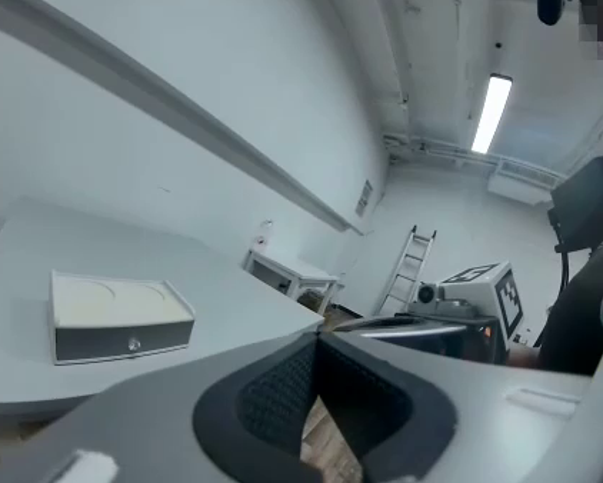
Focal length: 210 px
Q: Depth of the spot at pixel 457,109 from the viewer? I need it in m. Leave out the unit.
A: 2.07
Q: The spot at pixel 407,219 and the spot at pixel 263,140: which of them is farther from the lens?
A: spot at pixel 407,219
Q: What's the range from the camera to the spot at pixel 449,242? I need it in m. Leave out the unit.
A: 3.11
Q: Depth ordering question: the spot at pixel 405,175 in front of the spot at pixel 413,103 relative to the camera? (Y/N)
A: N
